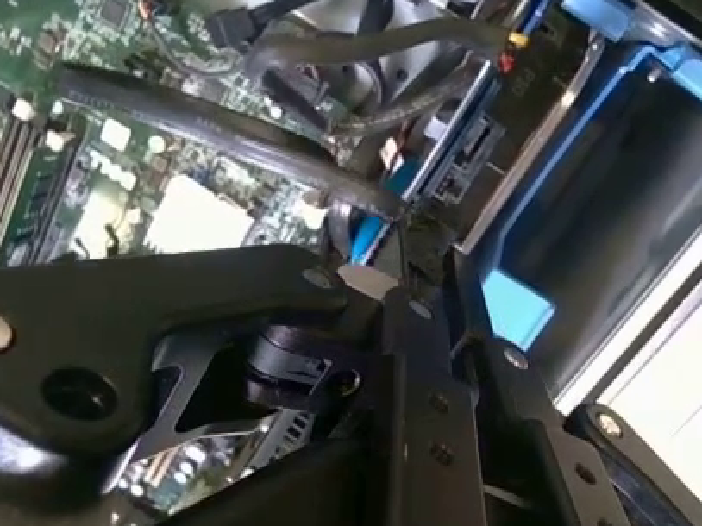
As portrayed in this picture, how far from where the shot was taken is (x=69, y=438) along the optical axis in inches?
2.55

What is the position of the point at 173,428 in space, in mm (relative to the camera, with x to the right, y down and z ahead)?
(-24, 23, 93)

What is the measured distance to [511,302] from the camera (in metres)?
0.190

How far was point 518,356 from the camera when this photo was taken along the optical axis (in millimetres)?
120

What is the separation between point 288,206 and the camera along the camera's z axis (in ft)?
1.126

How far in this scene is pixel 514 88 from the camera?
167 millimetres

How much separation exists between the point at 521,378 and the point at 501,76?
0.088 meters

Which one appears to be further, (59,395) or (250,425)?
(250,425)

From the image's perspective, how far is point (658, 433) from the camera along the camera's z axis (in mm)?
354

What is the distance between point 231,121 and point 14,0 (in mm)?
247

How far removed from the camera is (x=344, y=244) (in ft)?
0.776

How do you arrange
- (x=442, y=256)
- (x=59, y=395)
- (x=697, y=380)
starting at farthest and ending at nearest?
(x=697, y=380)
(x=442, y=256)
(x=59, y=395)

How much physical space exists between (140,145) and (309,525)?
310 mm

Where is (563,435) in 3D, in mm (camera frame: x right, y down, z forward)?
(31, 25, 95)

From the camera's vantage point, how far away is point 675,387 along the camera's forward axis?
34.4 centimetres

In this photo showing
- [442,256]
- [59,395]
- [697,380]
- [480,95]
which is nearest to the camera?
[59,395]

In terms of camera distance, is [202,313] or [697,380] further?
[697,380]

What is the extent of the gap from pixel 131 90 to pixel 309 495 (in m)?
0.114

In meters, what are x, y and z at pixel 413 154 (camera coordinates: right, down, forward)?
(0.023, -0.040, 0.252)

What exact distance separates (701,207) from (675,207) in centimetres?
1.9

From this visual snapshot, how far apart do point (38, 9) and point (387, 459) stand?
1.110ft

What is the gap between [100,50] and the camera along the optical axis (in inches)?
13.48

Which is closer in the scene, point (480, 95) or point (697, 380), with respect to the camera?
point (480, 95)
